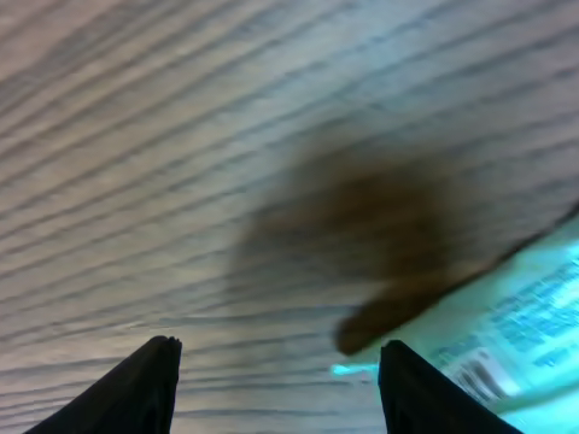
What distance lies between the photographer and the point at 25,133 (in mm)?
135

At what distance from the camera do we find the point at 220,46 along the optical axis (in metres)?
0.119

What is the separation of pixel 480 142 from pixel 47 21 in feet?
0.468

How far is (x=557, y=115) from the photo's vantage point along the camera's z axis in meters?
0.105

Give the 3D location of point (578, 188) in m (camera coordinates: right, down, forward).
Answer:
(0.079, -0.008, 0.107)

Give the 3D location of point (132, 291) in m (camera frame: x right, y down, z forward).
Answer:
(-0.056, 0.026, 0.137)

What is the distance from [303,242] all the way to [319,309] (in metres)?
0.022

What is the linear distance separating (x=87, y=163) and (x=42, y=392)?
0.094 metres

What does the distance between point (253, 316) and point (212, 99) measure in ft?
0.235

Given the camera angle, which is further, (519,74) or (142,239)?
(142,239)

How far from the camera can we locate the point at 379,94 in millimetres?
113

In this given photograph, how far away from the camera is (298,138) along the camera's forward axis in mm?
119

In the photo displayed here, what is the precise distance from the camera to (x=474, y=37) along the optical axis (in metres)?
0.106

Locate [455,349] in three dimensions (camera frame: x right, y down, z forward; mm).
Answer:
(48, 38, 114)

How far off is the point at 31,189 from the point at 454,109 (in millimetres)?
144

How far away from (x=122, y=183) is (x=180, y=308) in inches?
1.85

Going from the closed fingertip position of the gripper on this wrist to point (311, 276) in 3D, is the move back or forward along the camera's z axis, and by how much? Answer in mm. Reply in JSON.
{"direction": "forward", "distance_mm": 30}

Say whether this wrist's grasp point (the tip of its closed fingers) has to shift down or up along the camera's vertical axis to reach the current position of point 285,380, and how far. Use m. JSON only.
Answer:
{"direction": "down", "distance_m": 0.021}

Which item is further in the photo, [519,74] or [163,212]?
[163,212]

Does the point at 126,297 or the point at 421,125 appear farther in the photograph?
the point at 126,297

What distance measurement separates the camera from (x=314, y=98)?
11.6cm

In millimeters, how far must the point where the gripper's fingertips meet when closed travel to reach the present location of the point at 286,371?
40

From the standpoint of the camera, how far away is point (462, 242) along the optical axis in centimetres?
11.5

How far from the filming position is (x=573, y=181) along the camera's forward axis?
0.107 m

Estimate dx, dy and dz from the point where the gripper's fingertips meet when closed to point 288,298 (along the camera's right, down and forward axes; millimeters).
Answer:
(2, -8, 32)
